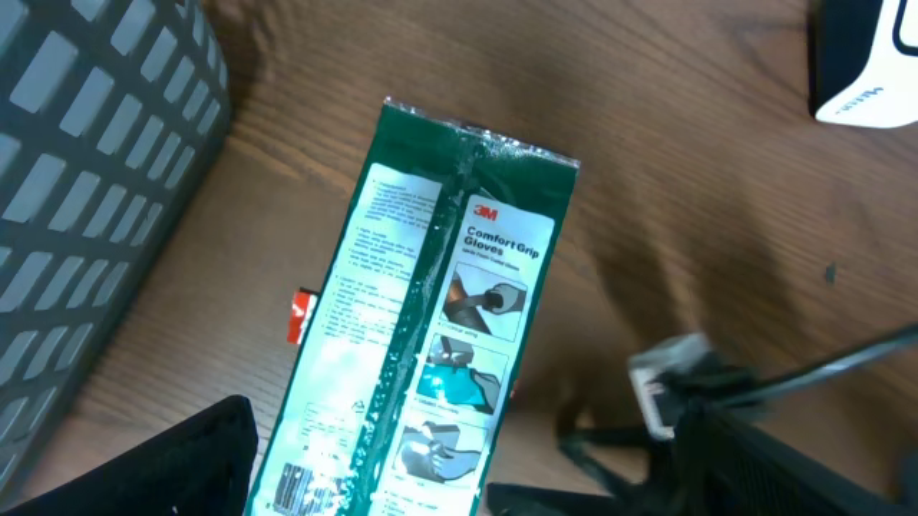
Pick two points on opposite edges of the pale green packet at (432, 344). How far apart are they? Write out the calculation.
True span ≈ 13.3 cm
Endpoints: (317, 306), (515, 371)
Span in the image = √((515 − 317)² + (371 − 306)²) = 208 px
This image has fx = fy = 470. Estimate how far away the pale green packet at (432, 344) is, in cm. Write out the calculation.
Distance = focal length × true span / span in the image = 470 × 13.3 / 208 = 30.1 cm
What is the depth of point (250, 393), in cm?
30.3
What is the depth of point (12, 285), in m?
0.188
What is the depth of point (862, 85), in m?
0.333
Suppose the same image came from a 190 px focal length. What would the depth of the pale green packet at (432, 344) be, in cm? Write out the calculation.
Distance = focal length × true span / span in the image = 190 × 13.3 / 208 = 12.1 cm
